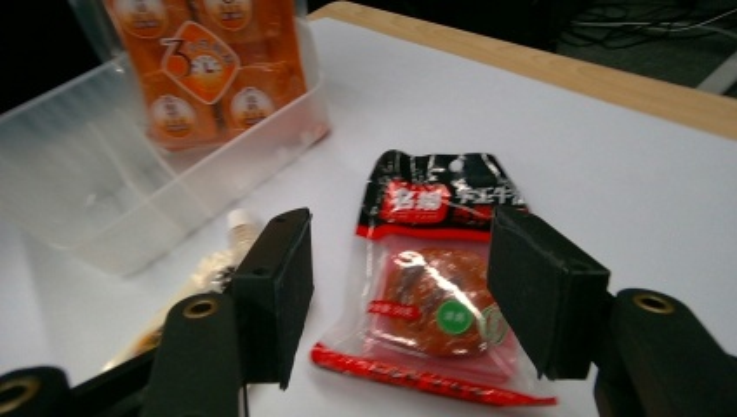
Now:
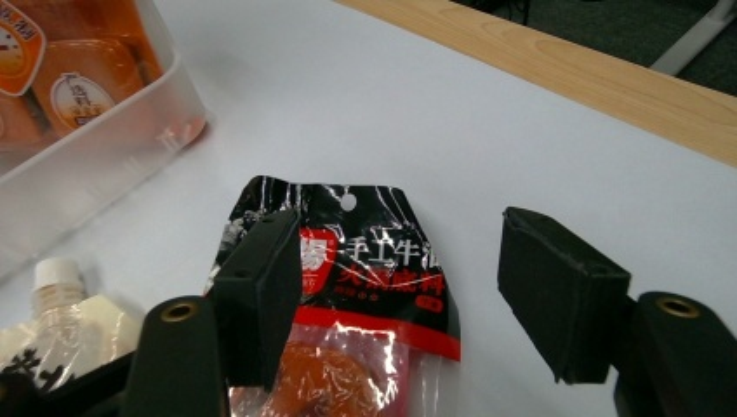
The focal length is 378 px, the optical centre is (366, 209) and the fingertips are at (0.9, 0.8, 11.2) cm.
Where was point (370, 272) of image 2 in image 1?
[476, 209]
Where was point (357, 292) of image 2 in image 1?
[468, 221]
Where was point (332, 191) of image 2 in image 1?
[443, 159]
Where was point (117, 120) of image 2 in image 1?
[278, 120]
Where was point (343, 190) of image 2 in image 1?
[451, 158]
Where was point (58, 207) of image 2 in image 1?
[229, 183]
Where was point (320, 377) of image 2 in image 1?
[455, 264]
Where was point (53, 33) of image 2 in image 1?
[244, 61]
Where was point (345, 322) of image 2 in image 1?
[464, 236]
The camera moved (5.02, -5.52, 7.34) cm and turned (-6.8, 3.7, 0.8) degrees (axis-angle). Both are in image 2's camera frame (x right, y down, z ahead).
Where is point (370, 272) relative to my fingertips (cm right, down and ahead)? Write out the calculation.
Same point in image 1: (476, 209)
Lens distortion: small
Without the rotation = (476, 209) rotated by (6.8, -3.7, -0.8) degrees = (450, 163)
Shift in y = 163 - 272 = -109 px
Pixels from centre = 163 - 209 = -46 px
Depth = (focal length * move down - pixels from centre * move ahead) / shift = (378 * (-5.52) - (-46) * 7.34) / (-109) = (-2086.56 - (-337.64)) / (-109) = -1748.92 / (-109) = 16.0 cm
Right of the camera = (x - centre x) * depth / focal length = (370 - 366) * 16.0 / 378 = 0.2 cm
Down from the camera = (y - centre y) * depth / focal length = (272 - 209) * 16.0 / 378 = 2.7 cm
Offset = (right, down, depth) - fingertips = (0.2, 2.7, 16.0) - (0.9, 0.8, 11.2) = (-0.7, 1.9, 4.8) cm
Between the fingers? no
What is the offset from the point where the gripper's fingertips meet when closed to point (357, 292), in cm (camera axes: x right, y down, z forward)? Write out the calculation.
Same point in image 1: (468, 221)
Lens distortion: small
Without the rotation = (468, 221) rotated by (6.8, -3.7, -0.8) degrees = (442, 175)
Shift in y = 175 - 292 = -117 px
Pixels from centre = 175 - 209 = -34 px
Depth = (focal length * move down - pixels from centre * move ahead) / shift = (378 * (-5.52) - (-34) * 7.34) / (-117) = (-2086.56 - (-249.56)) / (-117) = -1837 / (-117) = 15.7 cm
Right of the camera = (x - centre x) * depth / focal length = (357 - 366) * 15.7 / 378 = -0.4 cm
Down from the camera = (y - centre y) * depth / focal length = (292 - 209) * 15.7 / 378 = 3.4 cm
Offset = (right, down, depth) - fingertips = (-0.4, 3.4, 15.7) - (0.9, 0.8, 11.2) = (-1.3, 2.6, 4.5) cm
Between the fingers? no
